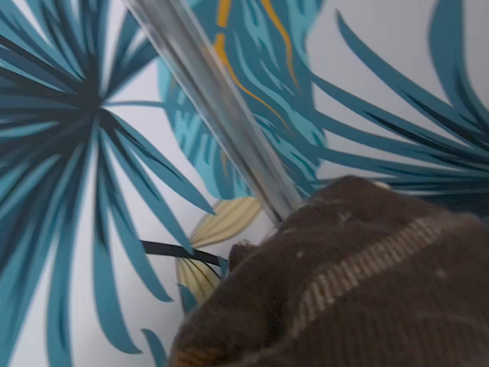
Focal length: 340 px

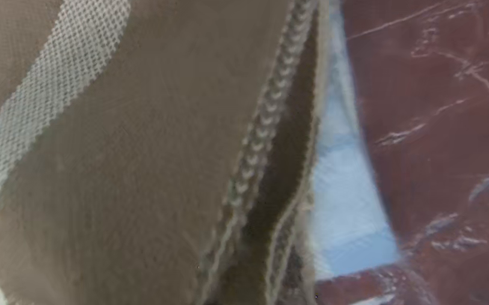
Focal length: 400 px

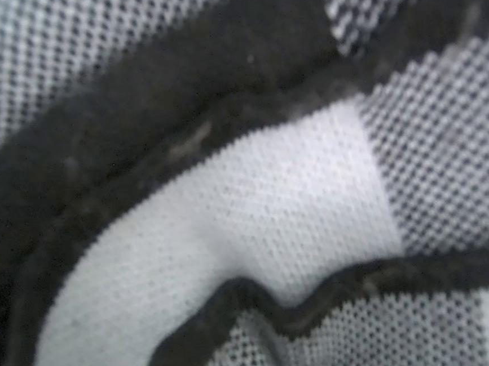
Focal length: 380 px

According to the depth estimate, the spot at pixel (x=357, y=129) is 62mm from the camera.
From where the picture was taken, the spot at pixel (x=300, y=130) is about 63mm away.
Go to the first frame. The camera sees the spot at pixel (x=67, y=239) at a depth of 287mm.
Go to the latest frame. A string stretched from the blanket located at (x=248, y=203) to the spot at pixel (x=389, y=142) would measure 26mm.
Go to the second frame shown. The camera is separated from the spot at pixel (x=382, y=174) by 211mm.
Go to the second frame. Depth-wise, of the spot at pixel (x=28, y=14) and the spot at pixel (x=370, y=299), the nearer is the spot at pixel (x=28, y=14).
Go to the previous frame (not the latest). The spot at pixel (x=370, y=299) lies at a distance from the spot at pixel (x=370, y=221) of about 35mm.
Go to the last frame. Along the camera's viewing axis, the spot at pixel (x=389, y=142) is 62mm out.
